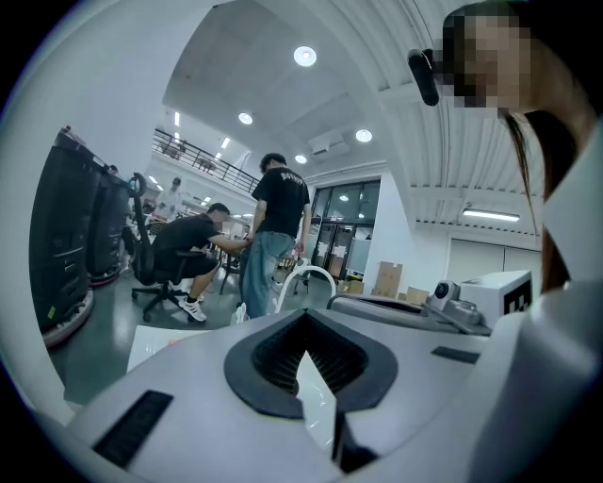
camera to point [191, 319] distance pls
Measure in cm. 95.9 cm
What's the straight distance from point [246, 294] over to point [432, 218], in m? 4.487 m
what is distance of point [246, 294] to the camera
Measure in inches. 41.5 in
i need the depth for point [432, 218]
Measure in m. 3.010 m
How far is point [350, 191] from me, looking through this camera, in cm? 584.1 cm
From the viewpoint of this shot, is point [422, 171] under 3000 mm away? Yes
